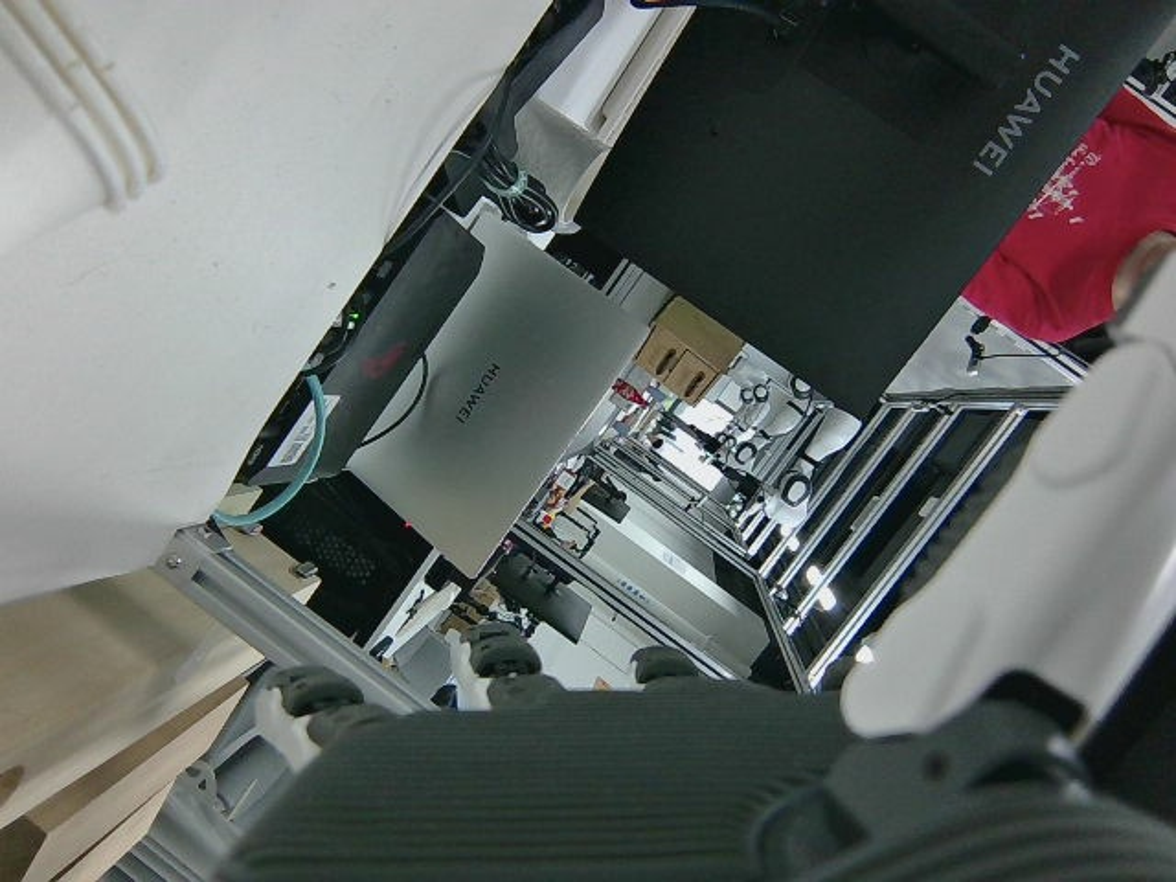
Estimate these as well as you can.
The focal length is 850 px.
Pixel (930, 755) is 26cm above the table.
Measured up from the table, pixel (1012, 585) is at 26cm.
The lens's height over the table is 22cm.
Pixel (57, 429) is 0cm above the table.
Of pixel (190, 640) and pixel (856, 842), pixel (856, 842) is higher.
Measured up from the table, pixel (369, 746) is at 21cm.
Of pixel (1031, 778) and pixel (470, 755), pixel (1031, 778) is higher.
